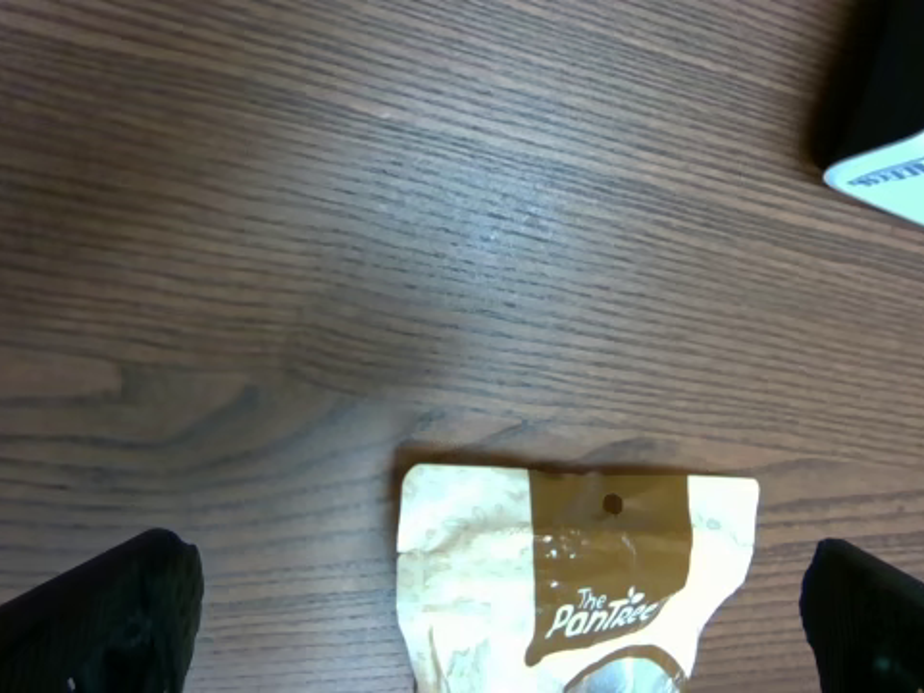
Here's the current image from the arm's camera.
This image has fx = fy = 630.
remaining stroke from fingertips to the tan snack pouch seen at 570,570 (centimetres) ... 8.2
Up/down (gripper camera) from the gripper's centerline to the tan snack pouch seen at 570,570 ... down
the tan snack pouch seen at 570,570 side relative to gripper (left/right) ... right
